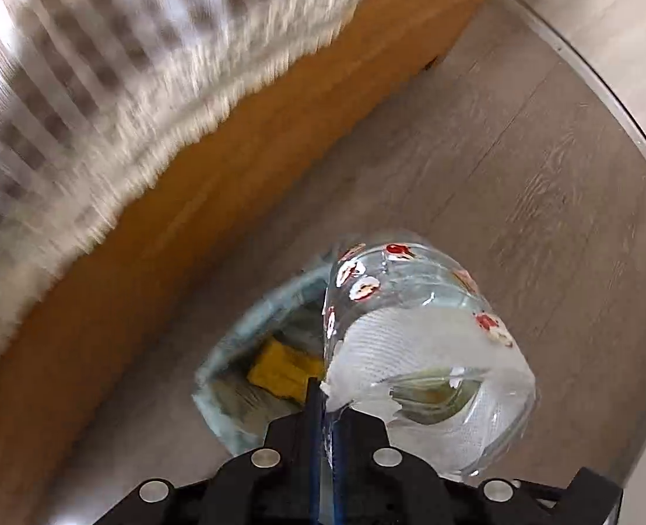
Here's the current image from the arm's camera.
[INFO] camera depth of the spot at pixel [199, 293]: 496 millimeters
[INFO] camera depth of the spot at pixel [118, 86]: 88 millimeters
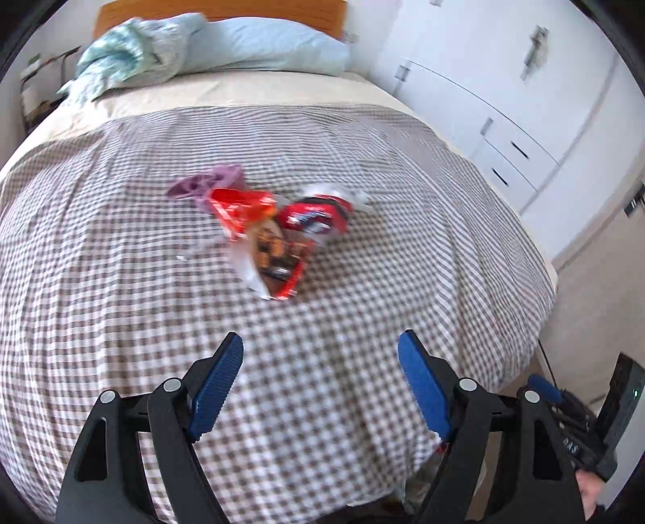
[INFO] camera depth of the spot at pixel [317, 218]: 275 millimeters
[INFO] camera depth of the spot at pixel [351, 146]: 508 millimeters
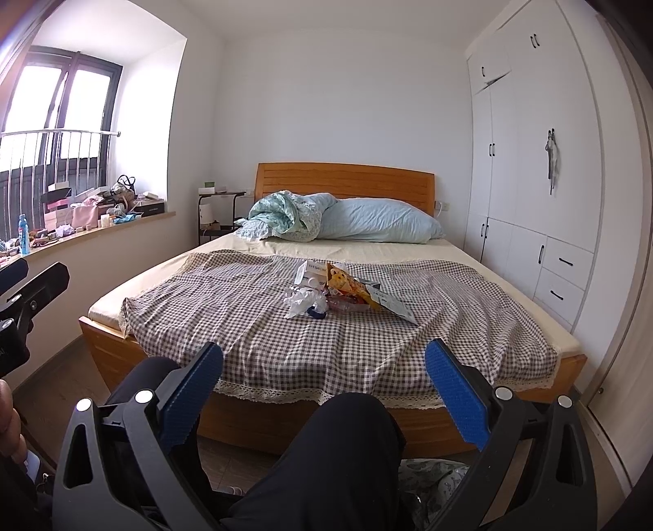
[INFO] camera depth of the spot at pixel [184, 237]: 2075 millimeters
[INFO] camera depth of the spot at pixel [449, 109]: 1973 millimeters
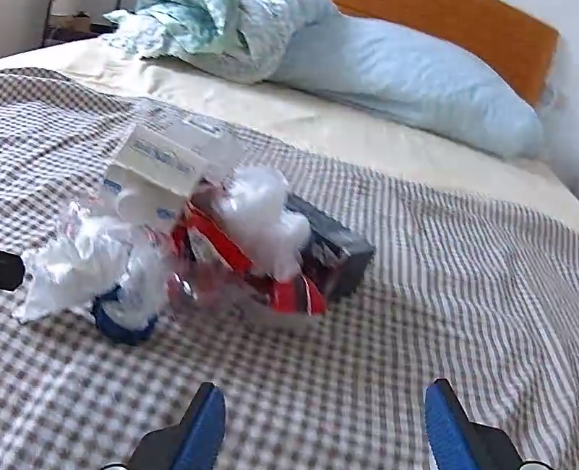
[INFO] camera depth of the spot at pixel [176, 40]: 1137 millimeters
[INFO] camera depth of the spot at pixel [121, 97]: 862 millimeters
